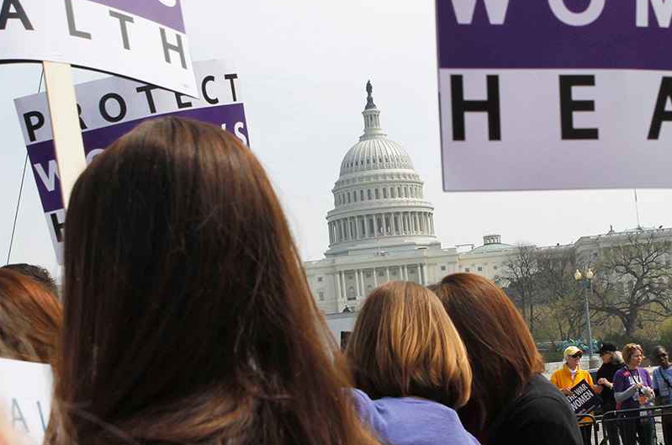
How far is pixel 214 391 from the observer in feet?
4.88

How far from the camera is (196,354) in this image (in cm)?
149

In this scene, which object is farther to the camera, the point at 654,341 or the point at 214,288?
the point at 654,341

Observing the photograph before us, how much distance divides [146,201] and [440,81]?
40.9 inches

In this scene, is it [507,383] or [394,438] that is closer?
[394,438]

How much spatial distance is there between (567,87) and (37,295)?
1.22 metres

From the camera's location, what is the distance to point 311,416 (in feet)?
5.03

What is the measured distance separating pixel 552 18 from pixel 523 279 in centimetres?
6912

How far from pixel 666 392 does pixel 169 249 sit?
41.8 ft

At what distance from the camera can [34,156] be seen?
5661mm

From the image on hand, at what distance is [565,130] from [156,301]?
4.02ft

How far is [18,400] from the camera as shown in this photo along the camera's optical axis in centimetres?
206

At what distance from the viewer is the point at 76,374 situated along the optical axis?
1.51 m

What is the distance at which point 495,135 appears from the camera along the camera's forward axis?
94.3 inches

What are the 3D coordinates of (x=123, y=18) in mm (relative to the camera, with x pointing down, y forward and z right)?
(-703, 3902, -735)

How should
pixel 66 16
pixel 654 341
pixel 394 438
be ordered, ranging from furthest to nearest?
1. pixel 654 341
2. pixel 66 16
3. pixel 394 438

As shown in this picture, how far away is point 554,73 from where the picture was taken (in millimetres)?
2432

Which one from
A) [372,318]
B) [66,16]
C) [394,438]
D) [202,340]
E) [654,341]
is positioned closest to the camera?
[202,340]

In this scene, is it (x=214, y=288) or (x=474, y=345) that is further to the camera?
(x=474, y=345)

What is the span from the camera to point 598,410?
532 inches

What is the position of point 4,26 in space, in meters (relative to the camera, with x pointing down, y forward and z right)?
(-0.61, 3.49, -1.02)

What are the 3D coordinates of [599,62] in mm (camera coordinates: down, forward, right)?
(-345, 2450, 567)

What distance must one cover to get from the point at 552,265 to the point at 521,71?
231 feet
